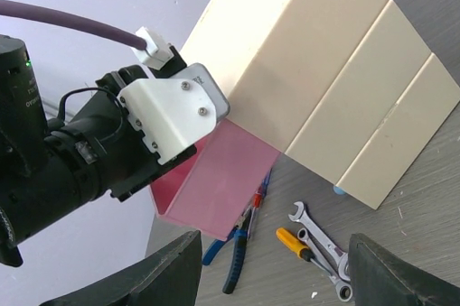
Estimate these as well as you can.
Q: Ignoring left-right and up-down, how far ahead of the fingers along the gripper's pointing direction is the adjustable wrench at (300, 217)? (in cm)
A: 23.7 cm
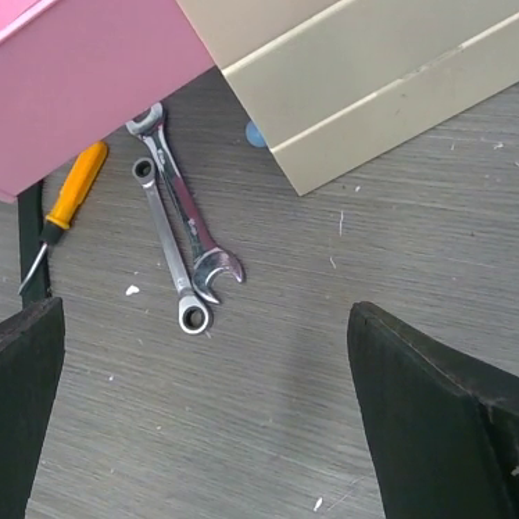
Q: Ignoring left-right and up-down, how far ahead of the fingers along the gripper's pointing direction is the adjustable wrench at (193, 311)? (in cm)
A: 12.2 cm
